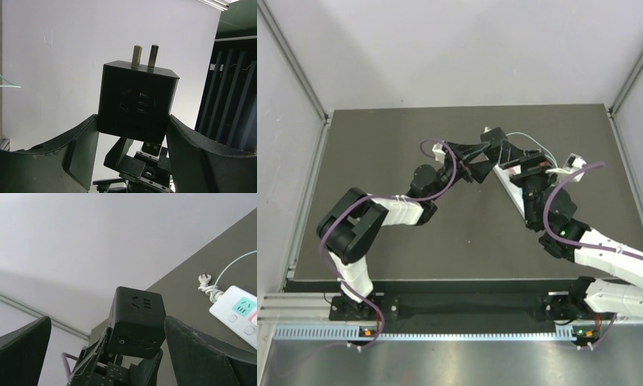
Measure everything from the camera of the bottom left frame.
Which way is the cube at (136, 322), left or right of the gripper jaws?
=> right
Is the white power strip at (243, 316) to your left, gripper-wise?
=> no
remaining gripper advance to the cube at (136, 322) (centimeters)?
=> 2.2
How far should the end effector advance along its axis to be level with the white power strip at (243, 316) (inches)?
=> 4.8
